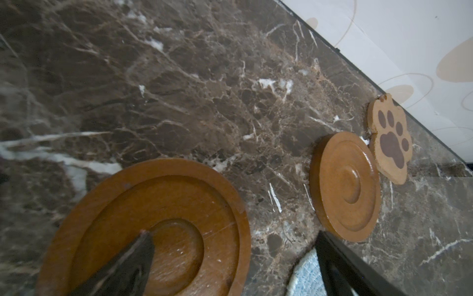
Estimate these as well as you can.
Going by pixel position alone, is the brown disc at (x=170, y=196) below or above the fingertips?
above
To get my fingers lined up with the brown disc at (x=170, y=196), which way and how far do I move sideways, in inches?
1.5 inches left
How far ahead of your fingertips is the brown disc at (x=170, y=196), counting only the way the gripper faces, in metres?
approximately 0.016 metres
